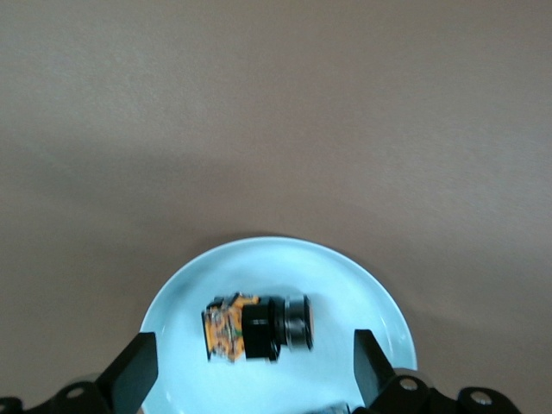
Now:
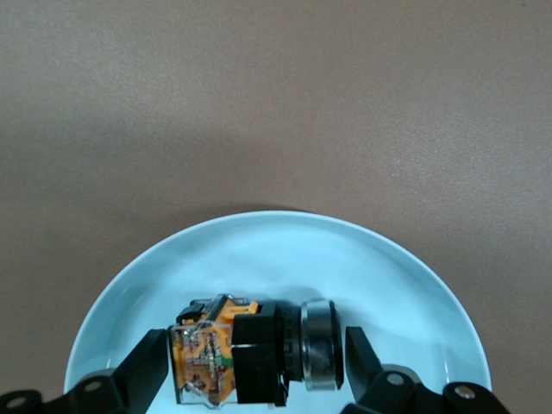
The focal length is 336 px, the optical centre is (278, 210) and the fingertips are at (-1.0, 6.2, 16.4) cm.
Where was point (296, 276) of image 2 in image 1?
[283, 279]
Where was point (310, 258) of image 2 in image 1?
[292, 266]
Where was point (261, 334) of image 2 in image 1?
[260, 316]
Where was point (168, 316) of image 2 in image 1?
[200, 307]
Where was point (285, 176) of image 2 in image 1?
[274, 206]
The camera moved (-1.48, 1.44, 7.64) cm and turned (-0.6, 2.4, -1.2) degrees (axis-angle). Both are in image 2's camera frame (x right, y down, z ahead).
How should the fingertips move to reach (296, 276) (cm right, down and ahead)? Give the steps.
In image 1: (283, 279)
Lens distortion: small
Corrected for the turn = (283, 279) rotated by (0.6, -2.4, 1.2) degrees = (268, 275)
Shift in x = 268 - 296 = -28 px
Pixels from centre = 268 - 278 = -10 px
Depth = (focal length * move right - pixels from centre * move ahead) / shift = (336 * (-1.48) - (-10) * 7.64) / (-28) = (-497.28 - (-76.4)) / (-28) = -420.88 / (-28) = 15.0 cm
Right of the camera = (x - centre x) * depth / focal length = (296 - 278) * 15.0 / 336 = 0.8 cm
Down from the camera = (y - centre y) * depth / focal length = (276 - 210) * 15.0 / 336 = 2.9 cm
From the fingertips = (right, down, depth) - fingertips = (0.8, 2.9, 15.0) - (-1.0, 6.2, 16.4) = (1.8, -3.3, -1.4) cm
Would the fingertips close on that exact spot? no
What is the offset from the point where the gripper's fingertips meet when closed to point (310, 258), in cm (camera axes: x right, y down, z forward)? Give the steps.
In image 1: (292, 266)
Lens distortion: small
Corrected for the turn = (292, 266) rotated by (0.6, -2.4, 1.2) degrees = (277, 262)
Shift in x = 277 - 310 = -33 px
Pixels from centre = 277 - 278 = -1 px
Depth = (focal length * move right - pixels from centre * move ahead) / shift = (336 * (-1.48) - (-1) * 7.64) / (-33) = (-497.28 - (-7.64)) / (-33) = -489.64 / (-33) = 14.8 cm
Right of the camera = (x - centre x) * depth / focal length = (310 - 278) * 14.8 / 336 = 1.4 cm
Down from the camera = (y - centre y) * depth / focal length = (258 - 210) * 14.8 / 336 = 2.1 cm
From the fingertips = (right, down, depth) - fingertips = (1.4, 2.1, 14.8) - (-1.0, 6.2, 16.4) = (2.4, -4.1, -1.6) cm
Would the fingertips close on that exact spot? no
